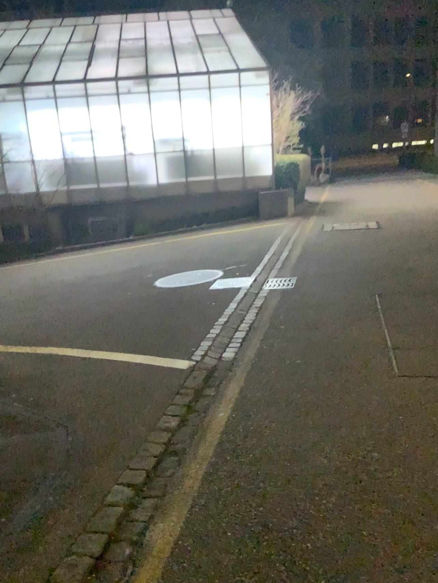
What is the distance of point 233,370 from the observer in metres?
4.11

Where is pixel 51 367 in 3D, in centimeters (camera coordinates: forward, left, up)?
(436, 134, -61)

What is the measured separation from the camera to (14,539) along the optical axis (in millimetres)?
2341

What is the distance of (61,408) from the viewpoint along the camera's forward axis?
3.60 m

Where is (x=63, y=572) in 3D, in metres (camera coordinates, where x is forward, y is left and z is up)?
(2.14, 0.61, -1.10)

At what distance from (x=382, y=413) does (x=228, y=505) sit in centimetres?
118

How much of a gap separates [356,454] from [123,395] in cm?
167

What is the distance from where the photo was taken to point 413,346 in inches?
165

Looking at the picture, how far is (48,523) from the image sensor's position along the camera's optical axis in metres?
2.44

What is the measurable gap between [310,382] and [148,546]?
5.83 feet

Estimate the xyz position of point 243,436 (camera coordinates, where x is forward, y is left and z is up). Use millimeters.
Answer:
(3112, -141, -826)

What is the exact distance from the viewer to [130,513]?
2.49 m

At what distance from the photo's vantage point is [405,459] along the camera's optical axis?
272 centimetres

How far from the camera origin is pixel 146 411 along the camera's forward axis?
353 cm

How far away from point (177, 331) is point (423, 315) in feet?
7.16

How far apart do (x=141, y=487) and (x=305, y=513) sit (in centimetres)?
82

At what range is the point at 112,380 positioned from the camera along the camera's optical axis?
13.2 ft
